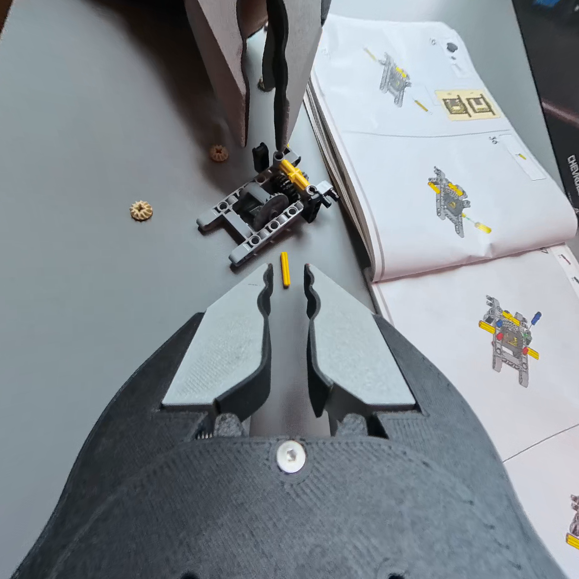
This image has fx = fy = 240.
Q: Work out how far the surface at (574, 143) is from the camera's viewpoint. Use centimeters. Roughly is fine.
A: about 23 centimeters
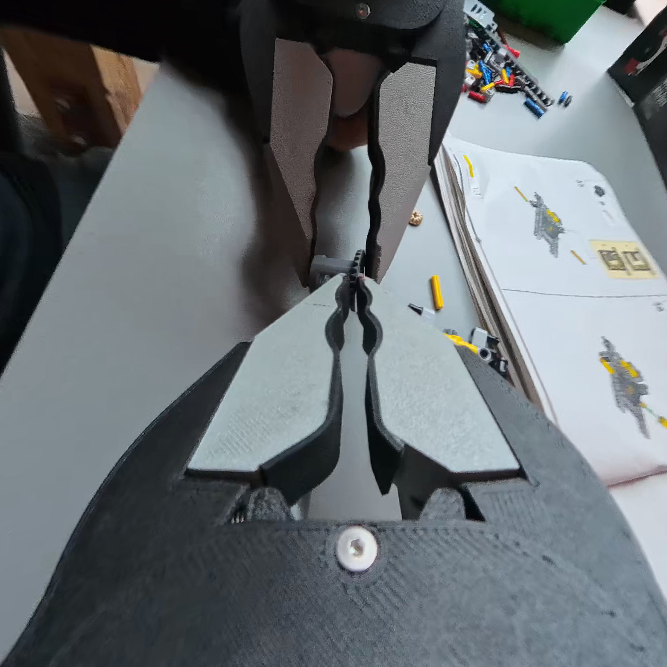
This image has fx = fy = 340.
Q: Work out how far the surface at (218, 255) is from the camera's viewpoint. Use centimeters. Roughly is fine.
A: about 19 centimeters
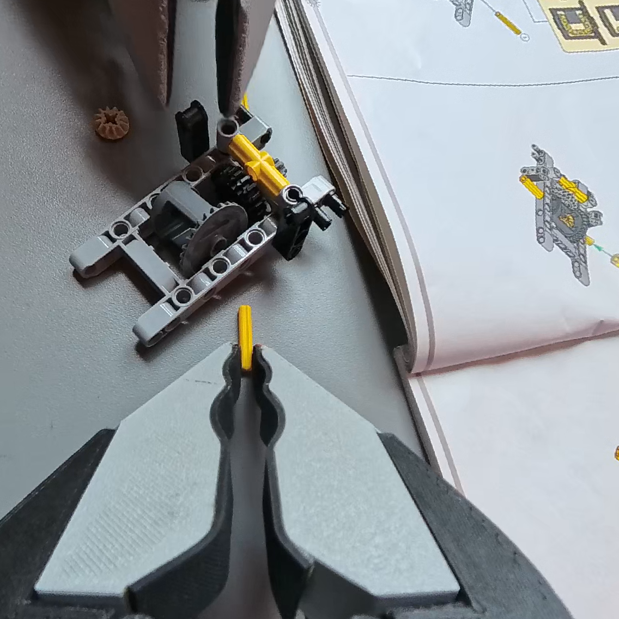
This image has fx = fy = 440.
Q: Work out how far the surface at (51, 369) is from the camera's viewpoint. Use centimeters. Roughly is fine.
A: about 13 centimeters
